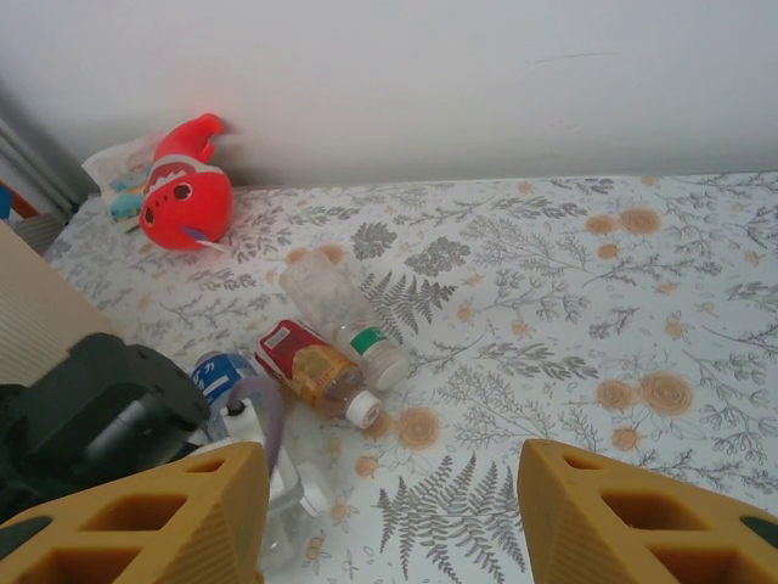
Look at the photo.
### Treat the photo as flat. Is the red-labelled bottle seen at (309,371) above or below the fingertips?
Above.

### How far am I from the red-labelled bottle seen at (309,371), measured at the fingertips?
350 millimeters.

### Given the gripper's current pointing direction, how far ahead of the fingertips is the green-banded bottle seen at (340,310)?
353 millimeters.

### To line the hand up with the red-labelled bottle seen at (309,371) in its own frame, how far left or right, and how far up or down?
74 millimeters to the left, 185 millimeters down.

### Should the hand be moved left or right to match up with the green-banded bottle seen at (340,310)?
Left.

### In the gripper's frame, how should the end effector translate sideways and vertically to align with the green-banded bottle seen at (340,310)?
50 millimeters to the left, 158 millimeters down.

